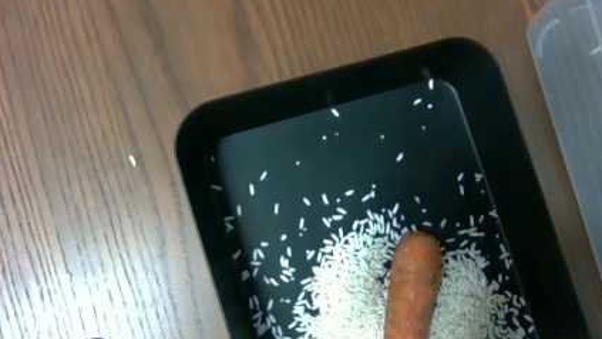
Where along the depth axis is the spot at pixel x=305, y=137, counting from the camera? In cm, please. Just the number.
28.6
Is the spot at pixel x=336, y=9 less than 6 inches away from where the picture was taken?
No.
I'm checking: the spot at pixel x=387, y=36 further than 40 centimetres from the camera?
No.
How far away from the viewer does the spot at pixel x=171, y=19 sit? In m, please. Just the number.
0.295
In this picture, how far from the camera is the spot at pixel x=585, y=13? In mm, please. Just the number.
243
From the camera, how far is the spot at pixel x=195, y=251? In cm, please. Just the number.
27.4
